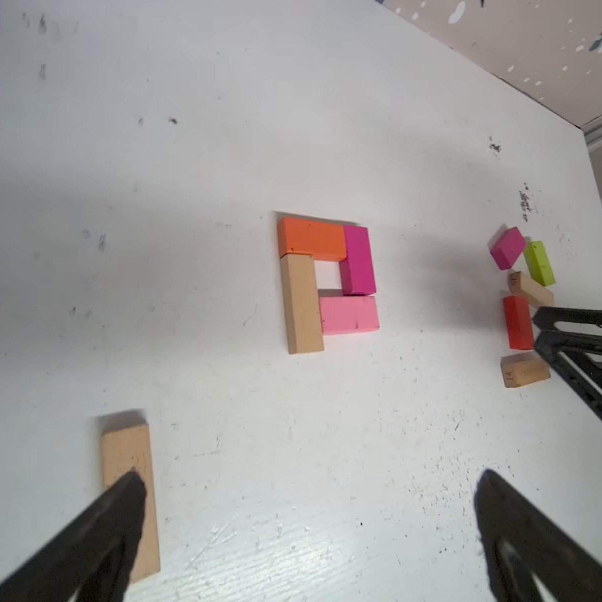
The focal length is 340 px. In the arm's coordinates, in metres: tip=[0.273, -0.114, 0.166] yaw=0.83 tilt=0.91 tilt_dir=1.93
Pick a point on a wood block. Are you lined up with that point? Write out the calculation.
Wood block: pixel (301, 295)
Spot straight below the gripper: (190, 442)
Offset right in the picture ≈ 0.072 m
Offset up in the picture ≈ 0.100 m
Picture right, in the arm's axes = (cos(yaw), sin(yaw)) = (cos(0.83), sin(0.83)) = (0.675, 0.738)
Picture up, in the arm's axes = (-sin(yaw), cos(yaw)) = (-0.738, 0.675)
Move = offset right * picture right + offset up * picture up = 0.072 * (0.675, 0.738) + 0.100 * (-0.738, 0.675) = (-0.025, 0.121) m
Goal = tip + move = (0.273, -0.114) + (-0.025, 0.121) = (0.248, 0.007) m
Length of the move = sqrt((-0.025)^2 + 0.121^2) = 0.124 m
Lined up (within 0.02 m)? 0.124 >= 0.02, so no
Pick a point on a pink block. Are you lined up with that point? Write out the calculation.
Pink block: pixel (357, 279)
Spot straight below the gripper: (190, 442)
Offset right in the picture ≈ 0.128 m
Offset up in the picture ≈ 0.122 m
Picture right, in the arm's axes = (cos(yaw), sin(yaw)) = (cos(0.83), sin(0.83)) = (0.675, 0.738)
Picture up, in the arm's axes = (-sin(yaw), cos(yaw)) = (-0.738, 0.675)
Move = offset right * picture right + offset up * picture up = 0.128 * (0.675, 0.738) + 0.122 * (-0.738, 0.675) = (-0.004, 0.177) m
Goal = tip + move = (0.273, -0.114) + (-0.004, 0.177) = (0.269, 0.063) m
Length of the move = sqrt((-0.004)^2 + 0.177^2) = 0.177 m
Lined up (within 0.02 m)? 0.177 >= 0.02, so no
